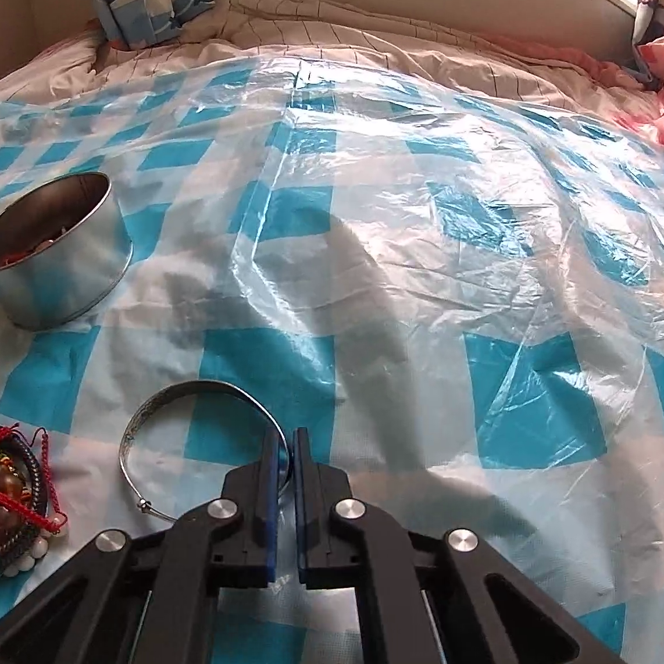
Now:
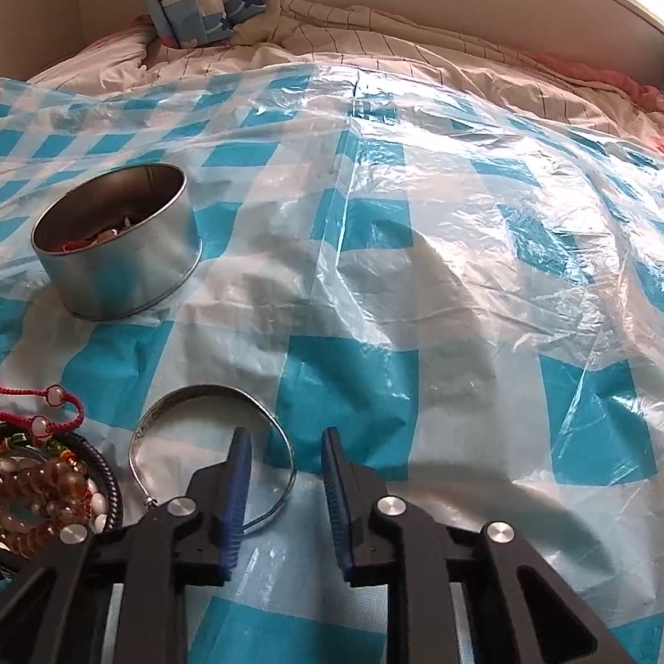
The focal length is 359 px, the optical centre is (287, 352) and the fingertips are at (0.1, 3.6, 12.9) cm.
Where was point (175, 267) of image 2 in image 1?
[104, 272]
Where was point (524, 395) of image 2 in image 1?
[443, 377]
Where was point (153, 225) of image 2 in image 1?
[78, 234]
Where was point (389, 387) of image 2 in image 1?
[302, 375]
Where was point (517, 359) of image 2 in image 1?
[436, 338]
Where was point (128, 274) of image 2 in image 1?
[60, 284]
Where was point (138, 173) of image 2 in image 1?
[72, 183]
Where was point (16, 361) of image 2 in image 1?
out of view
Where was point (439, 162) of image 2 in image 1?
[372, 145]
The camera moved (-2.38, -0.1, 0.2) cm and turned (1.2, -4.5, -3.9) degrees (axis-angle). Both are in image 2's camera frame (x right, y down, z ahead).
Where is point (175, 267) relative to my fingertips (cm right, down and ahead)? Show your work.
Match in image 1: (104, 272)
Lens distortion: too large to triangulate
Depth ≈ 18.1 cm
Right of the camera ≈ -6.0 cm
Down from the camera ≈ -4.6 cm
From the fingertips = (right, down, depth) − fingertips = (-6.0, -4.6, 18.1) − (0.1, 3.6, 12.9) = (-6.1, -8.2, 5.2) cm
Is that point where the fingertips would close? no
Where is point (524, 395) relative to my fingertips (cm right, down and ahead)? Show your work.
Match in image 1: (443, 377)
Lens distortion: too large to triangulate
Depth ≈ 10.9 cm
Right of the camera ≈ 8.6 cm
Down from the camera ≈ 1.6 cm
From the fingertips = (right, down, depth) − fingertips = (8.6, 1.6, 10.9) − (0.1, 3.6, 12.9) = (8.5, -2.0, -2.0) cm
Is that point where the fingertips would close? no
